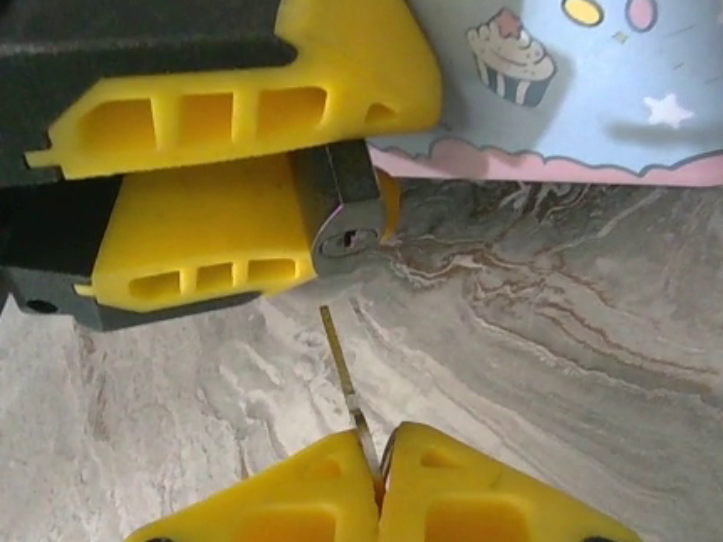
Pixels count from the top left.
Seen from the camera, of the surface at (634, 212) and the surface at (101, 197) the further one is the surface at (634, 212).
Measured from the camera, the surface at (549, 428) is 14 cm away.
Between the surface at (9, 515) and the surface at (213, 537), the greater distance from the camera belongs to the surface at (9, 515).
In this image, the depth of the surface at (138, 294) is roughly 12 cm.
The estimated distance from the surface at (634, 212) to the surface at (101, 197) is 12 cm.
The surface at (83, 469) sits 25 cm from the camera.
